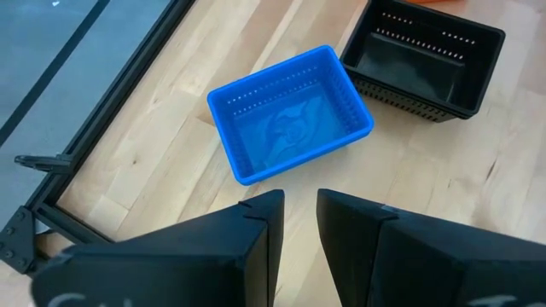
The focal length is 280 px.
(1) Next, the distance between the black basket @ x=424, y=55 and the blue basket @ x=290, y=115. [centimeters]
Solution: 20.6 cm
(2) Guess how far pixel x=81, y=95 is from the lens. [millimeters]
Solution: 1327 mm
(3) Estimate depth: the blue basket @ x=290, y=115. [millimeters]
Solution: 366 mm
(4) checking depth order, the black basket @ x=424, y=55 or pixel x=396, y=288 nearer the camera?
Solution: Pixel x=396, y=288
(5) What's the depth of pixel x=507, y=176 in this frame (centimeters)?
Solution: 33.0 cm
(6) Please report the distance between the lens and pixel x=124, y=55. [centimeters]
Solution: 137.3 cm
